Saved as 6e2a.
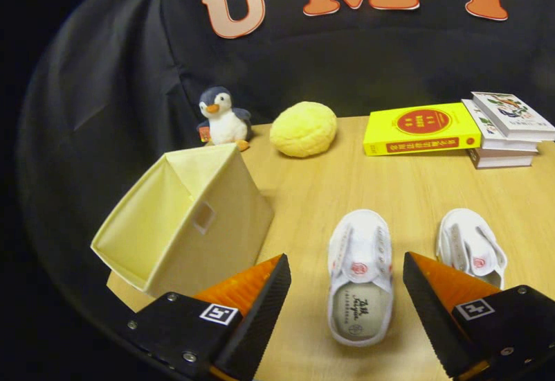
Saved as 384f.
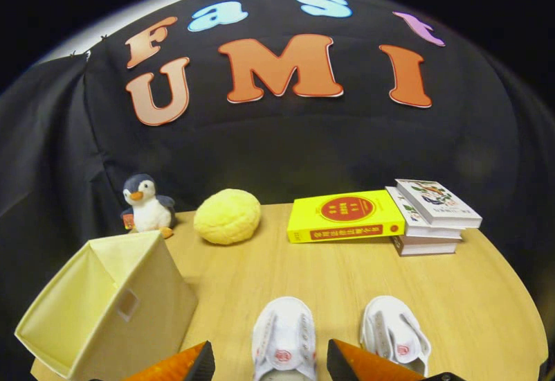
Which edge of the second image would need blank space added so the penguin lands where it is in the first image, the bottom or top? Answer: bottom
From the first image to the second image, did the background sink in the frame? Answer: yes
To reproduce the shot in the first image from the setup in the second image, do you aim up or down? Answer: down
